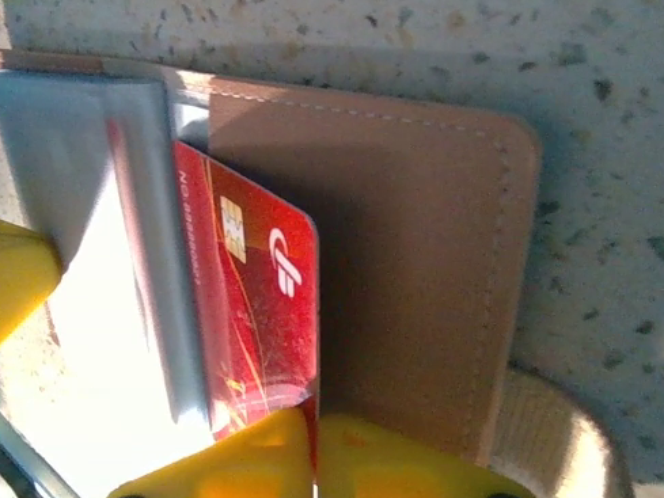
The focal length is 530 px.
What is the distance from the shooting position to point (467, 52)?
0.073 m

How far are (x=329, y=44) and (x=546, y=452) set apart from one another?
0.074 metres

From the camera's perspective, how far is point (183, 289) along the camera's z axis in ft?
0.409

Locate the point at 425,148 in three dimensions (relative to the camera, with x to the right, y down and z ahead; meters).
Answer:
(0.013, -0.014, 0.074)

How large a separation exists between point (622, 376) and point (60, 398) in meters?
0.238

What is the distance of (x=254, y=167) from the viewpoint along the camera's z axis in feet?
0.311

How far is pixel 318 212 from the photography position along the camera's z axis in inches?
3.54

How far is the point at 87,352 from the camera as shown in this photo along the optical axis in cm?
16.1

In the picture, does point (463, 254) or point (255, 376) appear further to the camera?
point (255, 376)

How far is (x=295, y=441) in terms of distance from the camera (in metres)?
0.078

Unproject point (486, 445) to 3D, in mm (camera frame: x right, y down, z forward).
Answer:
(25, 32, 88)

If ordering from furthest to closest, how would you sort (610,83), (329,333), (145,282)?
(145,282)
(329,333)
(610,83)

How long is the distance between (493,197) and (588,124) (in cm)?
1.4

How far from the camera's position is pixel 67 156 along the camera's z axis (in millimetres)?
124

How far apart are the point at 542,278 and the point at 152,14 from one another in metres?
0.090

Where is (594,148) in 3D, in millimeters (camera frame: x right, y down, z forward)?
(33, -13, 68)

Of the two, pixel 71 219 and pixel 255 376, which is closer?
pixel 255 376

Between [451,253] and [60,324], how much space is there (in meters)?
0.137

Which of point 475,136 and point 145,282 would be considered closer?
point 475,136

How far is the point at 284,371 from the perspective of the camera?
9.8cm

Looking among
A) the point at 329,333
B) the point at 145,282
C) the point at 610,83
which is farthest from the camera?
the point at 145,282

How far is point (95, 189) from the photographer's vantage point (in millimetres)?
121

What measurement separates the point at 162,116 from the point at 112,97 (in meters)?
0.011
